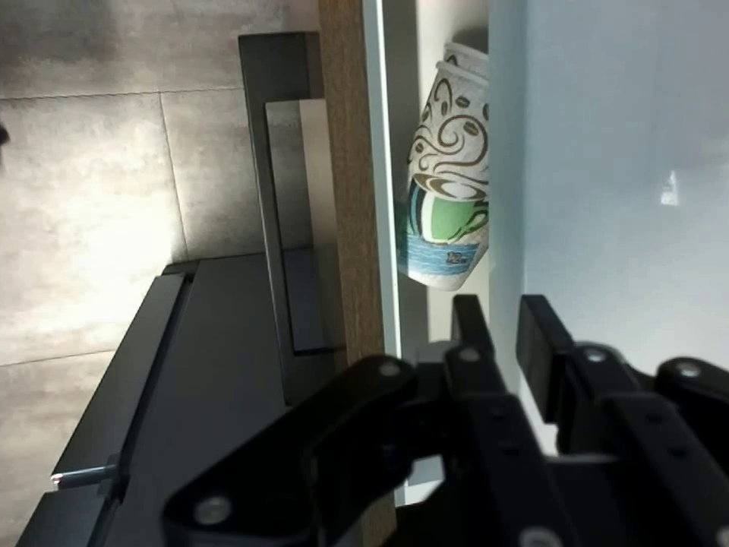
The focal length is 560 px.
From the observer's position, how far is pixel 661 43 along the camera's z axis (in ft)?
0.67

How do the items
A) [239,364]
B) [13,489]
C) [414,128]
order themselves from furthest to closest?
[13,489]
[239,364]
[414,128]

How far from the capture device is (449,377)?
0.12 metres

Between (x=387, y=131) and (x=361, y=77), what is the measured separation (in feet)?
0.10

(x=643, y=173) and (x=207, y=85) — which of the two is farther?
(x=207, y=85)

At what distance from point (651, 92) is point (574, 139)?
35 mm

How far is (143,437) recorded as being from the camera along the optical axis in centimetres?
54.2

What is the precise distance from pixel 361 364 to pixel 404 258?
7.82 inches

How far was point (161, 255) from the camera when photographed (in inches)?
42.76

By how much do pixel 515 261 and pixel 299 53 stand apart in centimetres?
16.1

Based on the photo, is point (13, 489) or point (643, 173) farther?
point (13, 489)

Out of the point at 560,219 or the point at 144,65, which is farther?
the point at 144,65

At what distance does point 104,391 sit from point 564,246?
0.57m

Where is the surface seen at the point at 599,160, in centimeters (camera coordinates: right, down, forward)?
(9.3, -4.5, 21.5)

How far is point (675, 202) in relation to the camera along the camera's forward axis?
225mm

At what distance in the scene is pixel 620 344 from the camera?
24.2 centimetres

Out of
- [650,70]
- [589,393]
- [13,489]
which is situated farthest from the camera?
[13,489]

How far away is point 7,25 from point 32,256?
1.260 ft

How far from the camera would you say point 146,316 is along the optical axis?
0.84 metres

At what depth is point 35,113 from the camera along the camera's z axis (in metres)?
0.97

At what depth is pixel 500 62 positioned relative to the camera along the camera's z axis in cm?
21.4

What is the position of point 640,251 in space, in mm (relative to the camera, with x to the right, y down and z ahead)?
(117, -10, 230)

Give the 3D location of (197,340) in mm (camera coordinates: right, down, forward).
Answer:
(-217, 88, 740)
